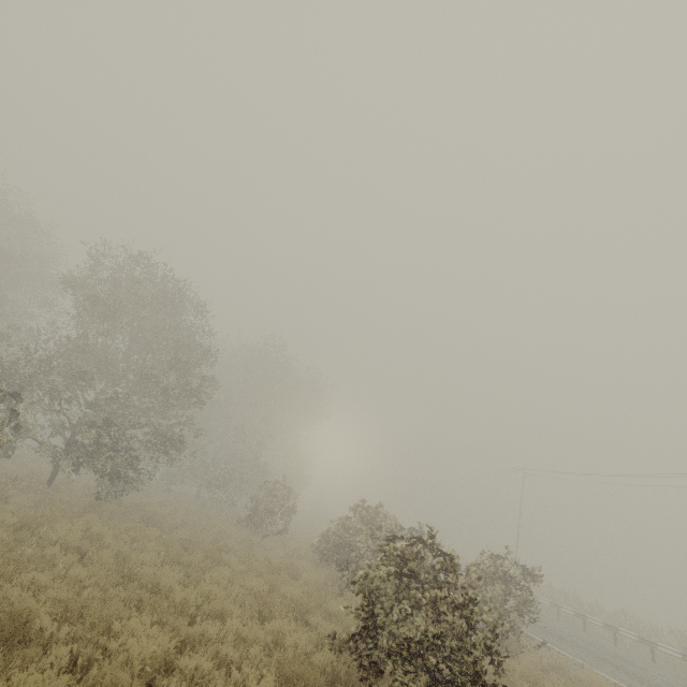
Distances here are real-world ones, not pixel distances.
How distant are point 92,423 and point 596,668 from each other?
20927mm

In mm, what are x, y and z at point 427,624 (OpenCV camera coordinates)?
(1452, 4836, 5918)

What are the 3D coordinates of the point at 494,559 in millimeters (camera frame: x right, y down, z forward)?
(5176, 7423, 11789)

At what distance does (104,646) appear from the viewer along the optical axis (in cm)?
512

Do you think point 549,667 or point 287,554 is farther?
point 287,554

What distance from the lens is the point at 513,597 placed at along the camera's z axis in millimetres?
11281

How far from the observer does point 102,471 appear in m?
13.7

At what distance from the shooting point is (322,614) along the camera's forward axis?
352 inches

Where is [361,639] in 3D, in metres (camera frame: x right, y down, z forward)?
(0.31, 5.21, 6.05)

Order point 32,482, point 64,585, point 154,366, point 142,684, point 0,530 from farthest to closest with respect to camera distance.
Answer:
1. point 154,366
2. point 32,482
3. point 0,530
4. point 64,585
5. point 142,684

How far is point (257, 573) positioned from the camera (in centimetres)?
1198

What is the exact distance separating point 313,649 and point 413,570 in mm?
2706

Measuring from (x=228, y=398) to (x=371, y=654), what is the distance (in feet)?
101

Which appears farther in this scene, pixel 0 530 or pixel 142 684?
pixel 0 530

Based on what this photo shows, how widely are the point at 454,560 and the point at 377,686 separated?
2454 millimetres

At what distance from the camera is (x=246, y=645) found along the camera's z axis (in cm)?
625

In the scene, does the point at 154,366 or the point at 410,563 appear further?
the point at 154,366

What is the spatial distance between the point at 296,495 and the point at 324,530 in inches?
152

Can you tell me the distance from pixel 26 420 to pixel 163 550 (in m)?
7.56

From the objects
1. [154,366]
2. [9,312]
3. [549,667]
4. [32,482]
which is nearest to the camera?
[549,667]

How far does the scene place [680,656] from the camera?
1568cm

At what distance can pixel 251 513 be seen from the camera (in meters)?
22.7

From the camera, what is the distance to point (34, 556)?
7.67m
